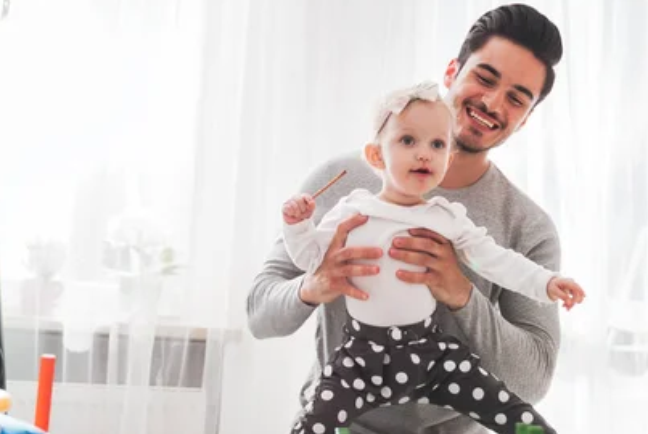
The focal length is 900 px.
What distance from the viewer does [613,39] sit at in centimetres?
226

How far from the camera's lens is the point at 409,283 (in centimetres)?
116

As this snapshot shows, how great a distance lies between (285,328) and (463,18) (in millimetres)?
1152

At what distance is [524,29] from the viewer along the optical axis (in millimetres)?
1471

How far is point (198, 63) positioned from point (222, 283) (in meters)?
0.49

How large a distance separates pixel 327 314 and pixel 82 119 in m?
0.84

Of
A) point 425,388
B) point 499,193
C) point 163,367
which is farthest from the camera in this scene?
point 163,367

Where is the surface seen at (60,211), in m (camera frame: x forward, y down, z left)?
(1.94, -0.01, 0.56)

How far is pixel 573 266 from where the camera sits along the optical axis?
215 cm

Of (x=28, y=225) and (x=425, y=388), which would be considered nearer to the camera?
(x=425, y=388)

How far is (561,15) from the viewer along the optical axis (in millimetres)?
2214

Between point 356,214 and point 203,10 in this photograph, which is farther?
point 203,10

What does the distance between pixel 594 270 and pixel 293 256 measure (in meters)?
1.15

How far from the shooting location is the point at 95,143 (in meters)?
1.95

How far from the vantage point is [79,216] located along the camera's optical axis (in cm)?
192

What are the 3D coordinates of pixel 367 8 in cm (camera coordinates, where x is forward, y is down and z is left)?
(210, -48, -10)

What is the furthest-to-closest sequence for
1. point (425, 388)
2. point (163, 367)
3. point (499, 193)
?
point (163, 367), point (499, 193), point (425, 388)

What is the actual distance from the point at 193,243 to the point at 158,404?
35cm

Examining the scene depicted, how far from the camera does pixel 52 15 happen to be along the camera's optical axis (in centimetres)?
197

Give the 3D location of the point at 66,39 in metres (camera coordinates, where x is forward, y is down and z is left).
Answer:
(1.97, -0.38, 0.56)

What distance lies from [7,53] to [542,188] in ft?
4.08

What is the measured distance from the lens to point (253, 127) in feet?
6.56
